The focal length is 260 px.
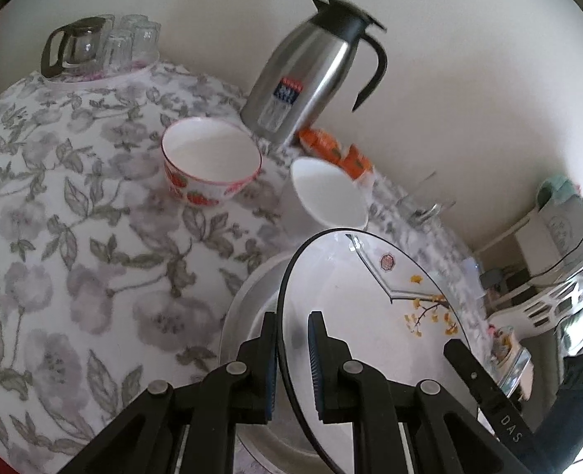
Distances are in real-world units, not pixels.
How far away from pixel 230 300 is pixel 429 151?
0.570 meters

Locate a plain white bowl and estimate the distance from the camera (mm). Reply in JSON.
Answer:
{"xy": [329, 193], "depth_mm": 354}

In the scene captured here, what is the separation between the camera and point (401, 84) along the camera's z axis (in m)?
0.438

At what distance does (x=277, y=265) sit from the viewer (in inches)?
8.12

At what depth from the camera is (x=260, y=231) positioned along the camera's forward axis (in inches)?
11.85

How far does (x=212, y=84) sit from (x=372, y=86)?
1.037 feet

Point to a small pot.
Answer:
(83,44)

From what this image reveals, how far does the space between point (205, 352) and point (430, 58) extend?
0.629 meters

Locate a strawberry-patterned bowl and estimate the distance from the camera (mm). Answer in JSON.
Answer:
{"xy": [211, 162], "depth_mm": 312}

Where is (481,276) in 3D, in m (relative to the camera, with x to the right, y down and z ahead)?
(0.506, 0.096, 0.535)

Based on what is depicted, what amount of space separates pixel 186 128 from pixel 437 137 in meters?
0.542

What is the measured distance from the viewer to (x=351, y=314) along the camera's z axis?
16.1cm

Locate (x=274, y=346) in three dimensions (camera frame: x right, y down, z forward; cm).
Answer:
(-0.7, 4.3, 9.4)

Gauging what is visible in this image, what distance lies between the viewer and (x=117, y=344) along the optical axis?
16.2cm

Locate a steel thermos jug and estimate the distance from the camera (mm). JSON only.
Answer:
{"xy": [308, 73], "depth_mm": 321}

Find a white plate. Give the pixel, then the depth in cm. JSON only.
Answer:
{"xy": [374, 321], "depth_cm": 17.0}

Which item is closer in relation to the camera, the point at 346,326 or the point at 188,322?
the point at 346,326

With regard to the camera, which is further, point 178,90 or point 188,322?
point 178,90

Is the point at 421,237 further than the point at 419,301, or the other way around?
the point at 421,237

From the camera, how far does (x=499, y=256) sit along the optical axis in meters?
0.700

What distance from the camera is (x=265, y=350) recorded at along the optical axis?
8.6 centimetres

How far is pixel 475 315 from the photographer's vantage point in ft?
1.621

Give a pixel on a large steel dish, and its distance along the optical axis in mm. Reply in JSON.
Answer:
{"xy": [246, 309], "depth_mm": 178}
